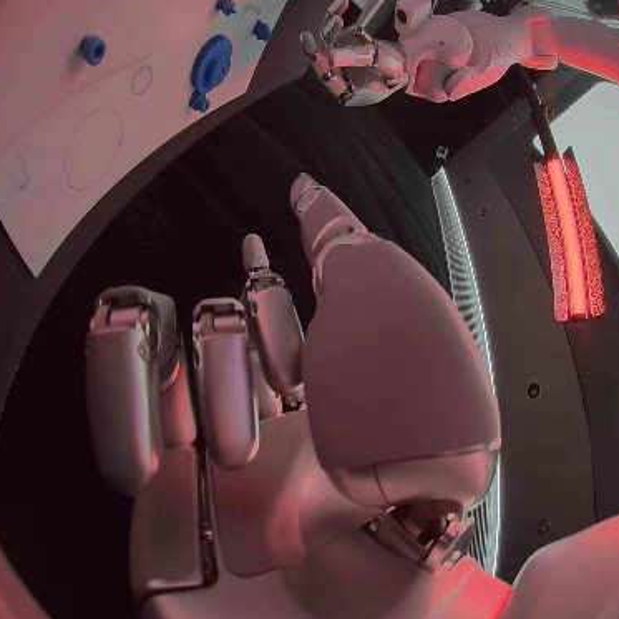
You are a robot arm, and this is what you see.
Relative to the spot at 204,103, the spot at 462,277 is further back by 1.2 meters.
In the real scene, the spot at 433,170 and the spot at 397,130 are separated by 0.6 meters, point to point.
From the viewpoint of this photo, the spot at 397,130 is 2.2 meters away.
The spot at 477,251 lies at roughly 1.4 meters from the camera.
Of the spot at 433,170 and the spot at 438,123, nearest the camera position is the spot at 438,123.
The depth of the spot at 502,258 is 1.2 meters.
